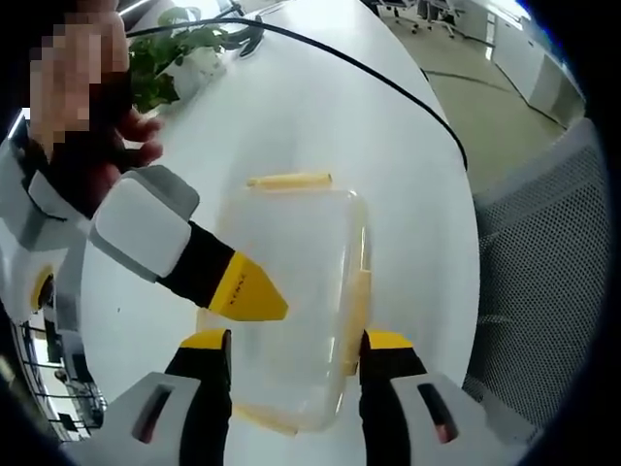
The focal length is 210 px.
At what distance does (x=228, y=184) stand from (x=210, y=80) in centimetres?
41.0

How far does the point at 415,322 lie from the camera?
0.150 metres

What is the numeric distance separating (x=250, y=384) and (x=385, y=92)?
0.404 m

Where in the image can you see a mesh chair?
(543, 291)

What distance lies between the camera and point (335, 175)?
0.210 m

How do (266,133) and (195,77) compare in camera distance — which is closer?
(266,133)

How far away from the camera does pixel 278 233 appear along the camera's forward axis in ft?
0.700

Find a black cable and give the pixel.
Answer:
(388,83)

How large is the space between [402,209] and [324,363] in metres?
0.163

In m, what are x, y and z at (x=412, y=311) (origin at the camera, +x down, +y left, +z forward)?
(0.066, -0.094, 0.154)

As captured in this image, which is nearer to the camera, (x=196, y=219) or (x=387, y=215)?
(x=387, y=215)

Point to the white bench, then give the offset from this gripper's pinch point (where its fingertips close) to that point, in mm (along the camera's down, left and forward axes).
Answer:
(330,126), offset (-185, -34, 105)

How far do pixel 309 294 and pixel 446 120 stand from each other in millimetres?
265

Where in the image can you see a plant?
(170, 58)

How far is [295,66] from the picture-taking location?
0.296 metres

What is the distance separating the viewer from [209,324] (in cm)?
21.2

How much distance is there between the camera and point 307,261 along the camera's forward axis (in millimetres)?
196

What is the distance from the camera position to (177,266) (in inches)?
2.41

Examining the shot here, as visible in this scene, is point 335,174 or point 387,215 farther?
point 335,174

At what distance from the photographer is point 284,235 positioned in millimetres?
210

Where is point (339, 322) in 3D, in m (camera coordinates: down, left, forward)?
(0.079, -0.030, 0.172)
